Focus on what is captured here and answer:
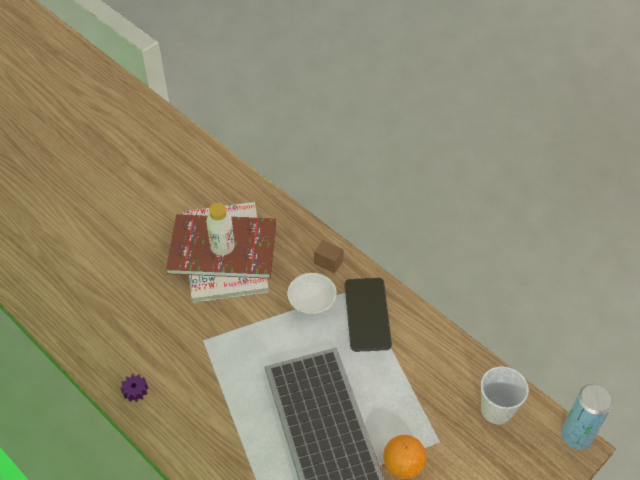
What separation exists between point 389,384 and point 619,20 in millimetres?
2541

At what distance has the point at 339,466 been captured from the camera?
1457 mm

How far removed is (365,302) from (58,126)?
2.542 feet

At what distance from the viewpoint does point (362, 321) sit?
1.631 metres

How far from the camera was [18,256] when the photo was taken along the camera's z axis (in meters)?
1.725

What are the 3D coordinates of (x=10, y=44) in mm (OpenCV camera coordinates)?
(-705, -445, 2085)

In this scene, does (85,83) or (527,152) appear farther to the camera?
(527,152)

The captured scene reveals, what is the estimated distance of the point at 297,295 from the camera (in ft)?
5.470

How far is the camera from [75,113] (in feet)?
6.407

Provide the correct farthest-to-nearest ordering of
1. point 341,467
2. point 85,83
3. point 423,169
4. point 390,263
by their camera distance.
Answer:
point 423,169, point 390,263, point 85,83, point 341,467

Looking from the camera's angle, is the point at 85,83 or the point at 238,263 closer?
the point at 238,263

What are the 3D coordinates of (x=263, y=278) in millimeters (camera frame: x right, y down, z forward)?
(-104, 71, 1678)

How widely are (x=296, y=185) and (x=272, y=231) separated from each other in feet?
4.459

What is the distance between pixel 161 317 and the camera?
1645 millimetres

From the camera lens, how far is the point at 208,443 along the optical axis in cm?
149.9

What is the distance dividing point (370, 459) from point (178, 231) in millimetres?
569

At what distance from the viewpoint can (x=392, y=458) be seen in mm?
1426

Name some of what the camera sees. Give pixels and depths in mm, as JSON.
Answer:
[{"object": "book", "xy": [236, 263], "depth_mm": 1681}, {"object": "cup", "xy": [502, 394], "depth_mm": 1541}]
